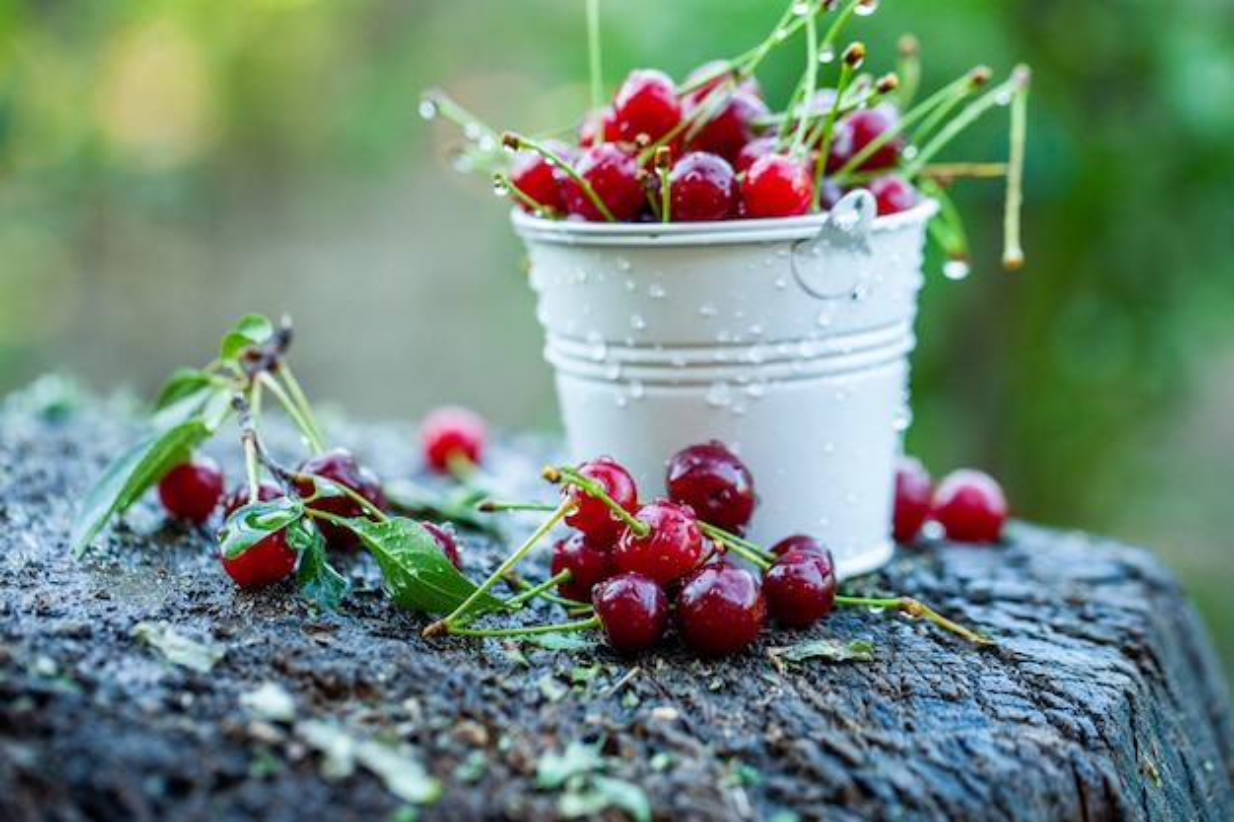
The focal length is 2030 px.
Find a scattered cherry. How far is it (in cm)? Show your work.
Location: (336, 499)
Edges: (330, 450), (355, 545)
Apparent size = √((355 - 330)² + (545 - 450)²) = 98 px
Physical size ≈ 2.4 cm
Depth = focal length × physical size / apparent size = 2030 × 2.4 / 98 = 49.7 cm
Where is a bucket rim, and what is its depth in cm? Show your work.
Location: (700, 229)
Edges: (519, 233), (937, 209)
Apparent size = √((937 - 519)² + (233 - 209)²) = 419 px
Physical size ≈ 10.0 cm
Depth = focal length × physical size / apparent size = 2030 × 10.0 / 419 = 48.4 cm
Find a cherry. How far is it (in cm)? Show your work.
Location: (263, 550)
Edges: (247, 485), (265, 586)
Apparent size = √((265 - 247)² + (586 - 485)²) = 103 px
Physical size ≈ 2.3 cm
Depth = focal length × physical size / apparent size = 2030 × 2.3 / 103 = 45.3 cm
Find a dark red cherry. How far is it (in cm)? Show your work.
Location: (720, 610)
Edges: (696, 653), (740, 566)
Apparent size = √((740 - 696)² + (653 - 566)²) = 97 px
Physical size ≈ 2.1 cm
Depth = focal length × physical size / apparent size = 2030 × 2.1 / 97 = 43.9 cm
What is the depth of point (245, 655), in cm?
42.8
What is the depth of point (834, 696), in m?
0.441
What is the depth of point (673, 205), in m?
0.487
